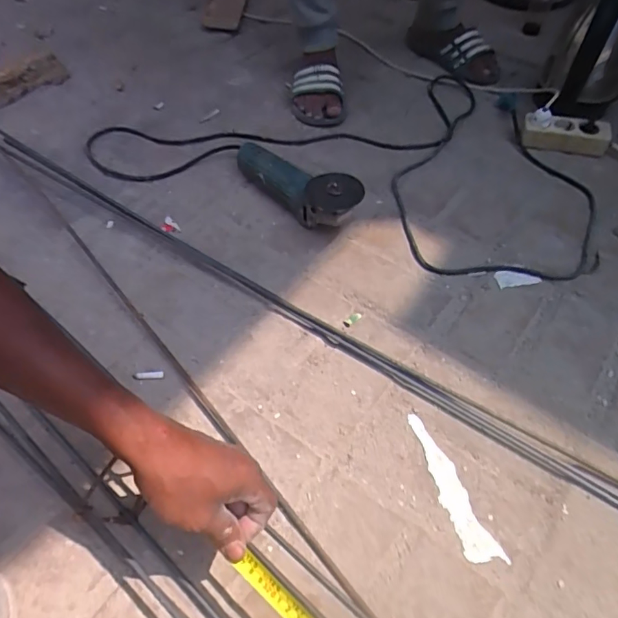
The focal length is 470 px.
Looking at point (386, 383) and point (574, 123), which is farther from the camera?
point (574, 123)

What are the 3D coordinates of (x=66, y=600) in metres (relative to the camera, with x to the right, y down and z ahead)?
(-0.231, 0.278, 0.453)

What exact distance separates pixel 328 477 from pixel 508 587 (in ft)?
0.673

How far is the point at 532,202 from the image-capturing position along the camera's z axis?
0.762m

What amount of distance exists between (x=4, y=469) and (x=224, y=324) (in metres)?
0.299

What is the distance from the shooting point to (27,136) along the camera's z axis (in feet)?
2.925

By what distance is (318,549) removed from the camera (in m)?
0.481

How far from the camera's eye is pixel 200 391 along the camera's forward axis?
23.20 inches

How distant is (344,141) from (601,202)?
44.4cm

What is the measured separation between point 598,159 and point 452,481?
62.2 centimetres

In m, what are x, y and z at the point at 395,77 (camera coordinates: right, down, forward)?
(0.175, -0.471, 0.969)

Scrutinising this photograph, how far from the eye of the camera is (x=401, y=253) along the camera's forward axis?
0.713 meters

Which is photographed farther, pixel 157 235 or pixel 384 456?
pixel 157 235

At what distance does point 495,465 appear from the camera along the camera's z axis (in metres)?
0.541

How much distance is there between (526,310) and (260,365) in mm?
373

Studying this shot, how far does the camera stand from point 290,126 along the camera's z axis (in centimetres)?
91.3

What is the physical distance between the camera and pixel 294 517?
0.498m

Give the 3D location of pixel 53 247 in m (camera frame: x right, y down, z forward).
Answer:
(-0.394, -0.095, 0.735)

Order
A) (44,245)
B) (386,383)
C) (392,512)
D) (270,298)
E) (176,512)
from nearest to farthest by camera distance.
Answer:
(176,512) → (392,512) → (386,383) → (270,298) → (44,245)

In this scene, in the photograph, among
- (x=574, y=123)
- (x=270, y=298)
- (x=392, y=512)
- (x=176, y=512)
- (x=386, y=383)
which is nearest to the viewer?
(x=176, y=512)

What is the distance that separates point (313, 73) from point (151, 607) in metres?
0.855

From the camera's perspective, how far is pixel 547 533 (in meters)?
0.492

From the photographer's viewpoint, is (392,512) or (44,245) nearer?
(392,512)
